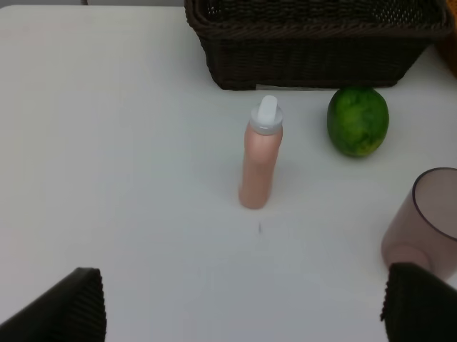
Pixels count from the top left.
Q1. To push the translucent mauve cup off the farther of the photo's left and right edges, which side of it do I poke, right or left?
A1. Right.

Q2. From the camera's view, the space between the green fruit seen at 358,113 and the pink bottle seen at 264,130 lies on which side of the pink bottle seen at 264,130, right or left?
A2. Right.

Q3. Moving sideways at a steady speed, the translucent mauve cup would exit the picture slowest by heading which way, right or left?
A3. Left.

